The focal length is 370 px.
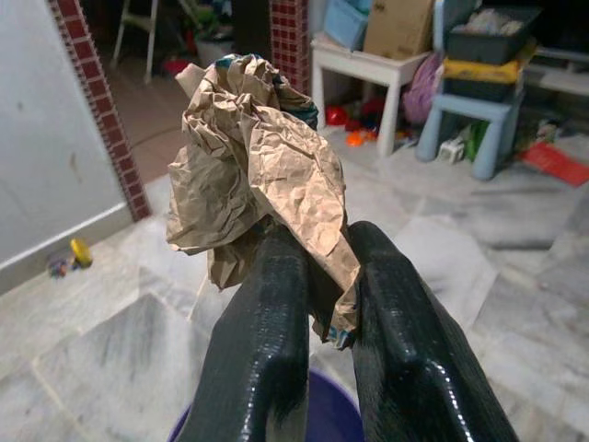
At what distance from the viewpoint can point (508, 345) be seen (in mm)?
973

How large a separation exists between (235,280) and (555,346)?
1146 millimetres

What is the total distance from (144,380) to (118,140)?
2.438ft

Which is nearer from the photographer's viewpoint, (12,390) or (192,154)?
(192,154)

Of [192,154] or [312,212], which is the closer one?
[312,212]

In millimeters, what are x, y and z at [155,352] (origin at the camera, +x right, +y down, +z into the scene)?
(-366, 354, 968)

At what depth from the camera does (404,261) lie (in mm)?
72

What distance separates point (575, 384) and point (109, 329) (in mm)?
1210

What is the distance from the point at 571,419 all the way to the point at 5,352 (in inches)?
55.48

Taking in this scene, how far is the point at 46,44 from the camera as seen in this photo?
974 millimetres

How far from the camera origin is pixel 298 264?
69mm

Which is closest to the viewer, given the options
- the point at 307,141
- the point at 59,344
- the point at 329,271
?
the point at 329,271

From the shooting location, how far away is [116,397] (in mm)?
883

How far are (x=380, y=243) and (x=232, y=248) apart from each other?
60 millimetres

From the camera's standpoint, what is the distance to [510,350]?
3.163ft

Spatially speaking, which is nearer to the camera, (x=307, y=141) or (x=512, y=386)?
(x=307, y=141)

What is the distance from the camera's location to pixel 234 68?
0.369ft

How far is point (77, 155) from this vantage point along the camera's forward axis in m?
1.143

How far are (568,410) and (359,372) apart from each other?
3.548 ft

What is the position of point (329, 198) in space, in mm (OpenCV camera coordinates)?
(8, -4, 88)

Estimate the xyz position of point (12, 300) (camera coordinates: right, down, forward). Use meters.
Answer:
(-0.858, 0.252, 1.116)

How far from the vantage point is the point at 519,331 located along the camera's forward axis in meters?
1.007

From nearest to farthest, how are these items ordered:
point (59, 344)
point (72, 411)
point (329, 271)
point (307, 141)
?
point (329, 271) < point (307, 141) < point (72, 411) < point (59, 344)
